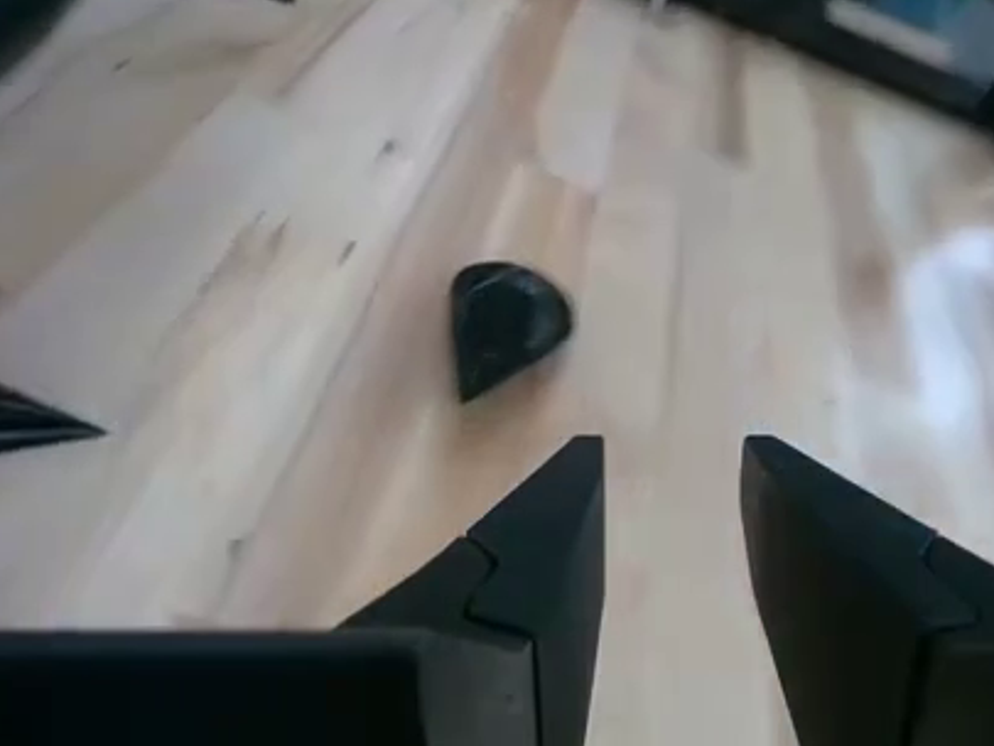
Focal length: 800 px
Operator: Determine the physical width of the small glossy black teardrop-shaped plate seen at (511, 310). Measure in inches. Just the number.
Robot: 1.8
